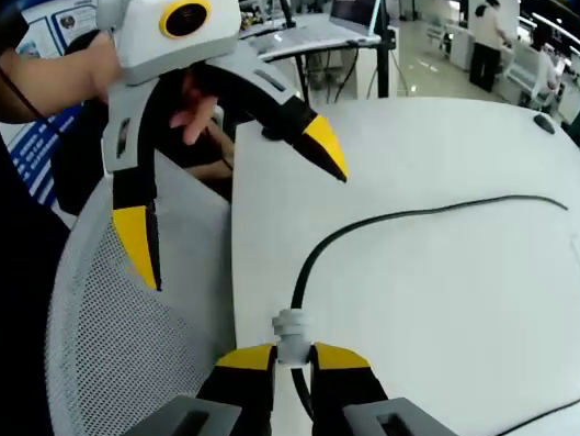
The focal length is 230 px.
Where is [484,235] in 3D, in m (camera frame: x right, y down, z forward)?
(0.262, 0.019, 0.231)

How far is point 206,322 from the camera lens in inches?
9.37

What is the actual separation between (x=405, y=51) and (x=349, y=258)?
442.9cm

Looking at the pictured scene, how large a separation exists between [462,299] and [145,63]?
0.341m

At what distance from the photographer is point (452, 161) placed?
0.315 metres

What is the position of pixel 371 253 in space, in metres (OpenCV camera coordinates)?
(0.093, 0.039, 0.253)

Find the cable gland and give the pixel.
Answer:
[291,327]

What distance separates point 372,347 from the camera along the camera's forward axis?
7.57 inches

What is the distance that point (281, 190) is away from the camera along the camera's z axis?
1.098 feet

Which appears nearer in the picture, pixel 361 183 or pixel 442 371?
pixel 442 371

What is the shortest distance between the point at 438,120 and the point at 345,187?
0.297 m

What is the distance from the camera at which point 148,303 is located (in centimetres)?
19.4

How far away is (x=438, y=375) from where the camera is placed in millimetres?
157

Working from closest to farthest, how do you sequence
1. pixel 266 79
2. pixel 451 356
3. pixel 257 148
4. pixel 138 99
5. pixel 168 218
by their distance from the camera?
pixel 138 99
pixel 266 79
pixel 451 356
pixel 168 218
pixel 257 148

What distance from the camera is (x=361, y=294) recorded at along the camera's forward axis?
0.227 meters

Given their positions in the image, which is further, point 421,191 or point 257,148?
point 257,148

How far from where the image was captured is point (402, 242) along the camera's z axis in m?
0.253

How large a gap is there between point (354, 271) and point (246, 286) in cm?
12.4
